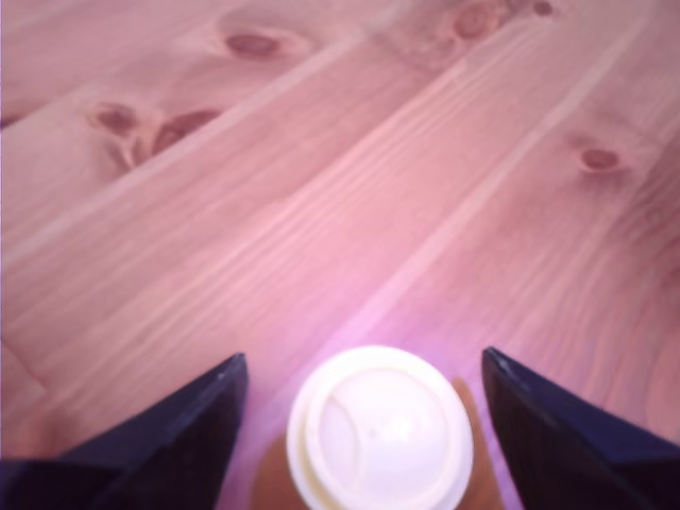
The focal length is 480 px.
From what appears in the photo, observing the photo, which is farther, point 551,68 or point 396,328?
point 551,68

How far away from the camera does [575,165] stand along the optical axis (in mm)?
190

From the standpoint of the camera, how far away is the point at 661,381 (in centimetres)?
14.7

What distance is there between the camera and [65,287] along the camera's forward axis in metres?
0.144

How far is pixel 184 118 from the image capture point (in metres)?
0.183

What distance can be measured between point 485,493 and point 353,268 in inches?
2.92

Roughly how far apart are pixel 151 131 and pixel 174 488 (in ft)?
0.435

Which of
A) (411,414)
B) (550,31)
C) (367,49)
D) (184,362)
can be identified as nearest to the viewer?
(411,414)

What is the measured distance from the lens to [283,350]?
0.141 m

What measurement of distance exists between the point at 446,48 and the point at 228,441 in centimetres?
19.1

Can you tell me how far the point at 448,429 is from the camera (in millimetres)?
94

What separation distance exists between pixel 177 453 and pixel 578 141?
7.34 inches

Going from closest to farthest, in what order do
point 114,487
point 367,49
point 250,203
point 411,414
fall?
point 114,487 → point 411,414 → point 250,203 → point 367,49

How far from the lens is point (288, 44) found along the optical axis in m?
0.211

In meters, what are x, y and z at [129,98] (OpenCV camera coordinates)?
(-0.082, -0.062, 0.185)

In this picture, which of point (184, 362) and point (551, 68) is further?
point (551, 68)

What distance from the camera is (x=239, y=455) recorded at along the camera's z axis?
12.5 centimetres

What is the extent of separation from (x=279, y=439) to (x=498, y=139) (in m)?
0.141

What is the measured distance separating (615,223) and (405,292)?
0.087 m

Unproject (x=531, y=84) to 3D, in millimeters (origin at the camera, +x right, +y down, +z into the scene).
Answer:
(83, -77, 213)

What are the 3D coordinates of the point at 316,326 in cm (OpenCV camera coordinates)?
(-0.8, 2.1, 14.5)

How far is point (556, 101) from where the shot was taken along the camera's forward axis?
0.209 m

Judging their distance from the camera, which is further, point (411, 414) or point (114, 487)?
point (411, 414)
